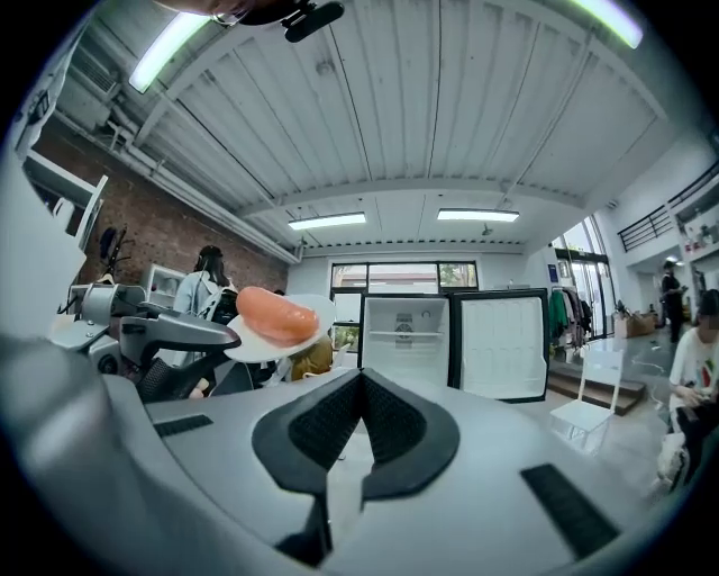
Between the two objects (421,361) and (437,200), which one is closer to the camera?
(421,361)

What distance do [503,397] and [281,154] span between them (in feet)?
8.582

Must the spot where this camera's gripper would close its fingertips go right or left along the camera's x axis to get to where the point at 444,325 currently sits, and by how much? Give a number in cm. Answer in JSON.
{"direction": "right", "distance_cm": 37.7}

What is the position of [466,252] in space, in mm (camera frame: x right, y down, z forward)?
(2377, -762, 3414)

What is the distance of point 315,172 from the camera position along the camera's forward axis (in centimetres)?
185.2

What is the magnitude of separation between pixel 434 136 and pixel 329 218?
161.0 cm

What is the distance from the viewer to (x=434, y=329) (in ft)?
2.801

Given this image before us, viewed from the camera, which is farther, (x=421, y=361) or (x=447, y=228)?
(x=447, y=228)

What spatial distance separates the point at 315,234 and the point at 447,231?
8.860ft

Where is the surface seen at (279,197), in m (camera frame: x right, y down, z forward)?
(-1.232, -1.347, 2.252)

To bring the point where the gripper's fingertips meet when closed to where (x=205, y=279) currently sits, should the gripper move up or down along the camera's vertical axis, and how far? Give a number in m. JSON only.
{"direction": "up", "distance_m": 0.097}

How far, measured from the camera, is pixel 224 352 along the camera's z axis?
0.404ft

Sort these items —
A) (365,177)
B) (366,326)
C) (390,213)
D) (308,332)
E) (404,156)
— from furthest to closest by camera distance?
1. (390,213)
2. (365,177)
3. (404,156)
4. (366,326)
5. (308,332)

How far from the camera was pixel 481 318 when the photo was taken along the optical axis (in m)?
0.573

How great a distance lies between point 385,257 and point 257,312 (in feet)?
12.849

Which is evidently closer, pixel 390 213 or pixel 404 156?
pixel 404 156

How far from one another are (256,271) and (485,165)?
4.127 meters

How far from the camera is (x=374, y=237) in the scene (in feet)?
11.630

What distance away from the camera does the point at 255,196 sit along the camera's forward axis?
2224mm

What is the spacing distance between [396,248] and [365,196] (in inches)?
72.93

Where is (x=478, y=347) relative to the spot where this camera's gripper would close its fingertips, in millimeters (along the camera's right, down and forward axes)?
(452, 177, 444)

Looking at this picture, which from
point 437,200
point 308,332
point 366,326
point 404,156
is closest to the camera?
point 308,332

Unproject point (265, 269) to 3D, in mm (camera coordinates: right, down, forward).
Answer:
(-2074, -374, 3415)

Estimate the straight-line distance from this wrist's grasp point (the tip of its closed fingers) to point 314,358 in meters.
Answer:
1.982

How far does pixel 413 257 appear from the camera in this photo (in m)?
3.782

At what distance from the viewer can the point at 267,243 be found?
2.985 metres

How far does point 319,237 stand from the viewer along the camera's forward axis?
3.627 m
